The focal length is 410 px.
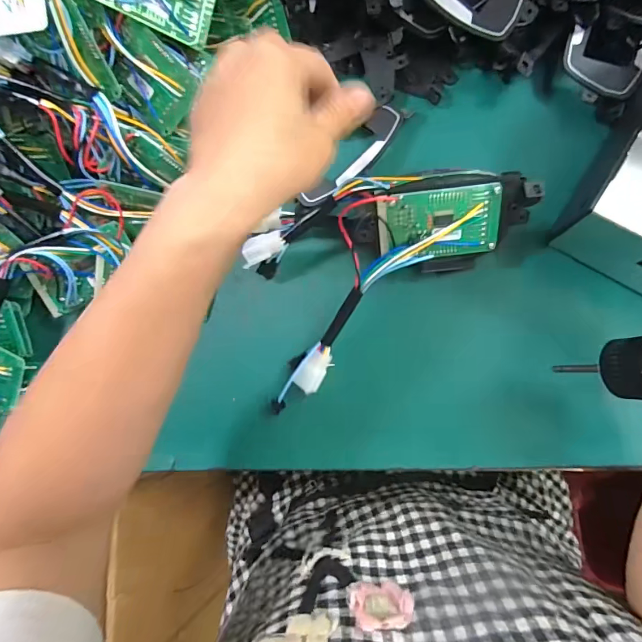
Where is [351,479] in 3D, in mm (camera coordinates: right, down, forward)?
(33, 156, 411)

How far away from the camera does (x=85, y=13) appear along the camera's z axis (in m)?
0.277

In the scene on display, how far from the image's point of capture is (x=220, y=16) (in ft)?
1.035

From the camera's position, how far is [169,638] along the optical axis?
1.686 feet

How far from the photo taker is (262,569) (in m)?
0.344

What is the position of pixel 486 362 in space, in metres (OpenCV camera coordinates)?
(0.133, 0.032, 0.315)

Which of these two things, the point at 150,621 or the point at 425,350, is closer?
the point at 425,350

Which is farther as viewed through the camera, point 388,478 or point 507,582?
point 388,478

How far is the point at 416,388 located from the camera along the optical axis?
1.082ft

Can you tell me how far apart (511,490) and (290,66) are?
1.465 feet

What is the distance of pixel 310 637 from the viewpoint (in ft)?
0.654

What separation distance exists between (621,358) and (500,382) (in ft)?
0.373

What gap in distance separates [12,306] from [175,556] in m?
0.348

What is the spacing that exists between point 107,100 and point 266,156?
17.4 cm

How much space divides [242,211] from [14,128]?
27.6cm

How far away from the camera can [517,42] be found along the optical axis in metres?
0.279

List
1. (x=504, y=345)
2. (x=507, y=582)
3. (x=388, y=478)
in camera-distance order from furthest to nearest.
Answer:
1. (x=388, y=478)
2. (x=504, y=345)
3. (x=507, y=582)

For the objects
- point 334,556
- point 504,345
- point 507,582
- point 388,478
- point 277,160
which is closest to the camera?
point 277,160

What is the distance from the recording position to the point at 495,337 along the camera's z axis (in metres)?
0.313

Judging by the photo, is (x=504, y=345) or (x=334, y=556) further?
(x=504, y=345)

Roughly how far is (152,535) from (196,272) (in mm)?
402

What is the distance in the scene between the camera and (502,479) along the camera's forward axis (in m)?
0.438

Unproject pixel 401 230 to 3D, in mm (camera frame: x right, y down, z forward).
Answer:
(55, -62, 268)
